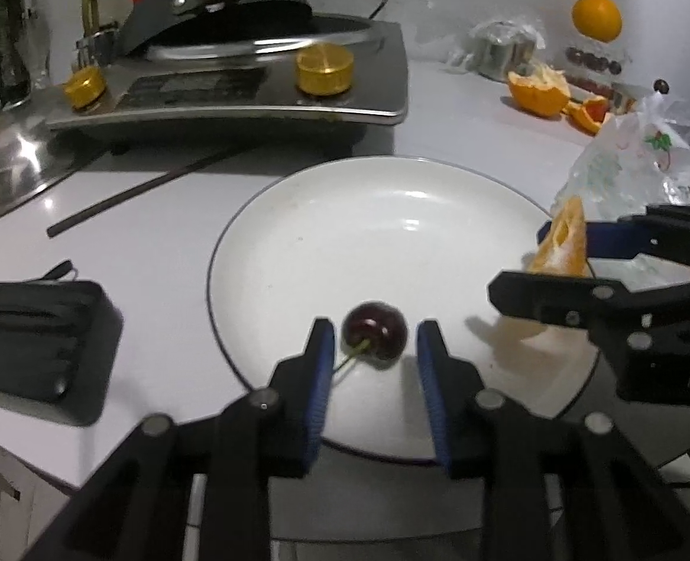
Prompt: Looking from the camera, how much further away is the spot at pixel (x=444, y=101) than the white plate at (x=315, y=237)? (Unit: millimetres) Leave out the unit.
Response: 207

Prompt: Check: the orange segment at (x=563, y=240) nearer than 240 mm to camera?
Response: yes

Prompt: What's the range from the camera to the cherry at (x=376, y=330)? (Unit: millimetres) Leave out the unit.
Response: 136

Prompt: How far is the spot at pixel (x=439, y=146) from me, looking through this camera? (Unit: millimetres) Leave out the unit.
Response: 313

